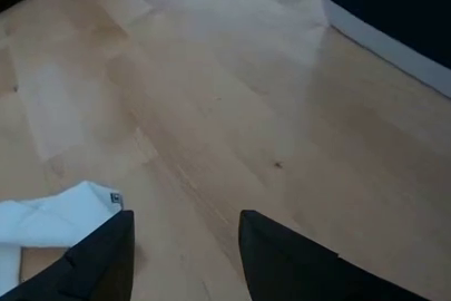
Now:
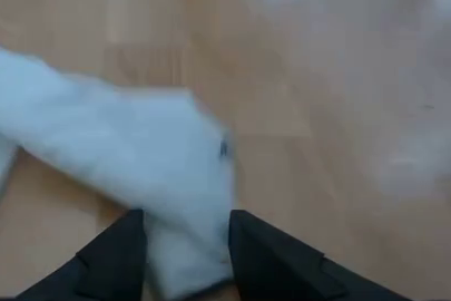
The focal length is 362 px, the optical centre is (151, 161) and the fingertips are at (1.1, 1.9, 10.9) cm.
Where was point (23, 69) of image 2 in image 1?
[4, 209]
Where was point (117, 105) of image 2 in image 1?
[53, 205]
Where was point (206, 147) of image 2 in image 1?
[103, 205]
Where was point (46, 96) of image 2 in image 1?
[20, 213]
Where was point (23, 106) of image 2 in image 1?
[12, 224]
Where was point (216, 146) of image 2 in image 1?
[108, 198]
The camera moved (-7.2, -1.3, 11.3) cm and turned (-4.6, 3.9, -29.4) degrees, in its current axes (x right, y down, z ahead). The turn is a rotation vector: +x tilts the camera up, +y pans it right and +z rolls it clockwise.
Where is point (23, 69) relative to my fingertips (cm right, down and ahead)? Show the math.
In image 1: (4, 209)
Lens distortion: small
Without the rotation = (4, 209) rotated by (4.6, -3.9, 29.4) degrees = (-22, 95)
Disparity in x = -22 - 23 = -45 px
Pixels from centre = -22 - 151 = -173 px
Depth = (focal length * move right - pixels from centre * move ahead) / disparity = (362 * (-7.2) - (-173) * 11.3) / (-45) = (-2606.4 - (-1954.9)) / (-45) = -651.5 / (-45) = 14.5 cm
Right of the camera = (x - centre x) * depth / focal length = (23 - 151) * 14.5 / 362 = -5.1 cm
Down from the camera = (y - centre y) * depth / focal length = (69 - 161) * 14.5 / 362 = -3.7 cm
From the fingertips = (right, down, depth) - fingertips = (-5.1, -3.7, 14.5) - (1.1, 1.9, 10.9) = (-6.2, -5.6, 3.6) cm
Between the fingers? no
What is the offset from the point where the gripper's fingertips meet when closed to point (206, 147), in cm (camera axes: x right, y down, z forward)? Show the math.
In image 1: (103, 205)
Lens distortion: small
Without the rotation = (103, 205) rotated by (4.6, -3.9, 29.4) degrees = (71, 142)
Disparity in x = 71 - 206 = -135 px
Pixels from centre = 71 - 151 = -80 px
Depth = (focal length * move right - pixels from centre * move ahead) / disparity = (362 * (-7.2) - (-80) * 11.3) / (-135) = (-2606.4 - (-904)) / (-135) = -1702.4 / (-135) = 12.6 cm
Right of the camera = (x - centre x) * depth / focal length = (206 - 151) * 12.6 / 362 = 1.9 cm
Down from the camera = (y - centre y) * depth / focal length = (147 - 161) * 12.6 / 362 = -0.5 cm
From the fingertips = (right, down, depth) - fingertips = (1.9, -0.5, 12.6) - (1.1, 1.9, 10.9) = (0.8, -2.4, 1.7) cm
Between the fingers? no
